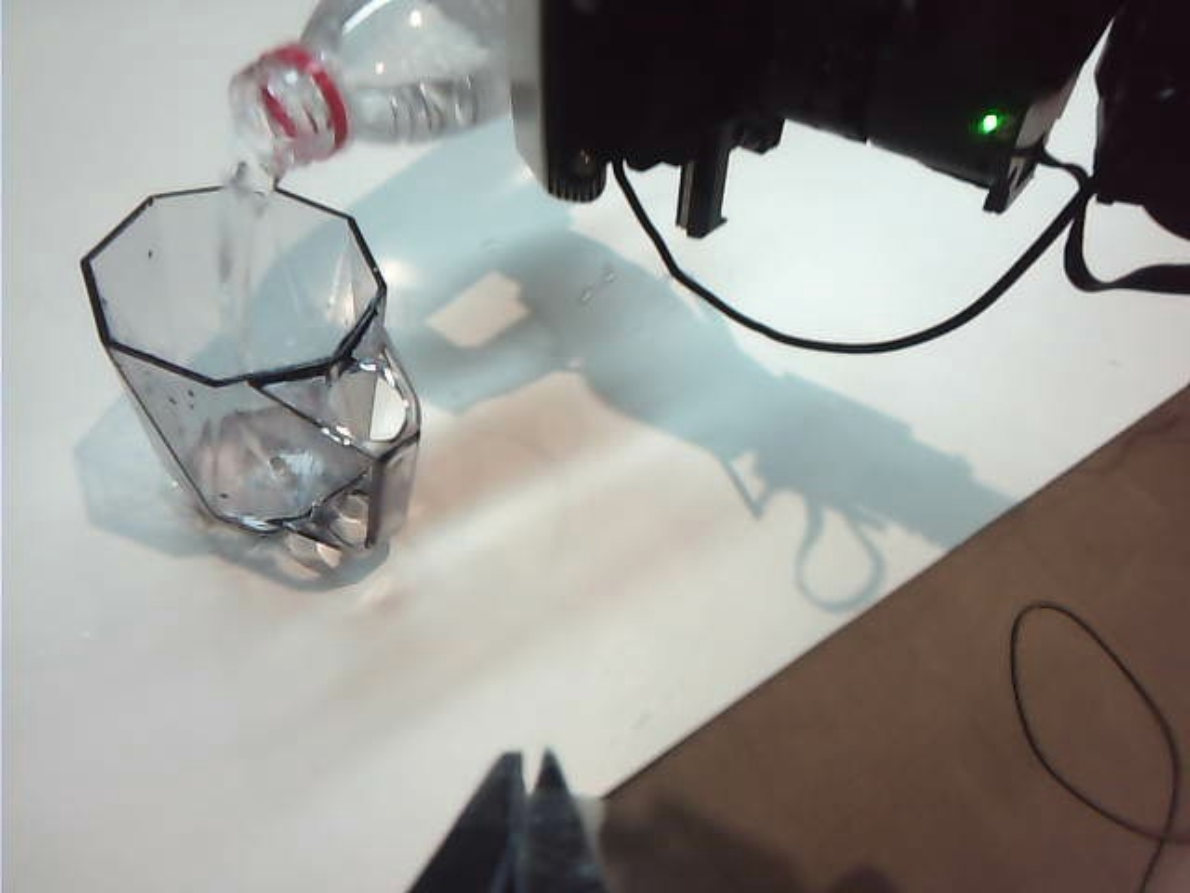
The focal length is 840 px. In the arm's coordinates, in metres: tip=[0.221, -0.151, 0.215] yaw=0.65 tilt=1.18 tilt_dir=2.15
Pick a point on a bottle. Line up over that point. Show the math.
Bottle: pixel (378, 69)
Going straight down, the gripper lands: below the image
Gap right in the image: about -0.057 m
Gap up in the image: about 0.213 m
Image right, in the arm's axes = (cos(yaw), sin(yaw)) = (cos(0.65), sin(0.65)) = (0.796, 0.605)
Image up, in the arm's axes = (-sin(yaw), cos(yaw)) = (-0.605, 0.796)
Move = gap right * image right + gap up * image up = -0.057 * (0.796, 0.605) + 0.213 * (-0.605, 0.796) = (-0.174, 0.135) m
New position = tip + move = (0.221, -0.151) + (-0.174, 0.135) = (0.047, -0.016) m
Length of the move = sqrt((-0.174)^2 + 0.135^2) = 0.220 m
Already lined up (within 0.02 m)? 0.220 >= 0.02, so no
